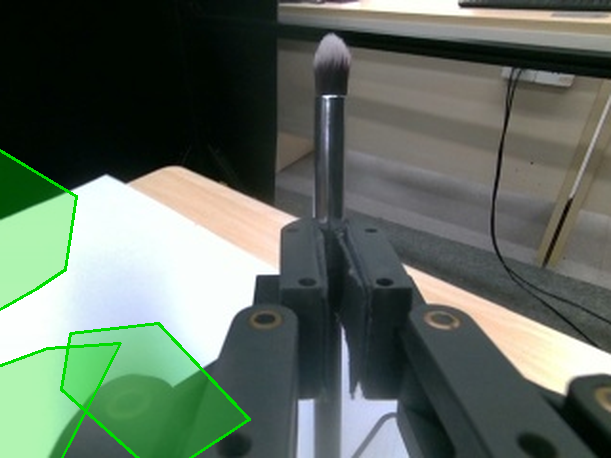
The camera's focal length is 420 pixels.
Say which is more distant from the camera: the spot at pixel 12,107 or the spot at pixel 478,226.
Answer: The spot at pixel 478,226
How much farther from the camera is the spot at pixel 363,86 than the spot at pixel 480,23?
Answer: 32 cm
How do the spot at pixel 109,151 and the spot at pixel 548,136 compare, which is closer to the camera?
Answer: The spot at pixel 109,151
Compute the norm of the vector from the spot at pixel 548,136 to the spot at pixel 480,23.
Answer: 36 cm
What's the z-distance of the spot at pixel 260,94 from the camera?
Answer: 122 cm
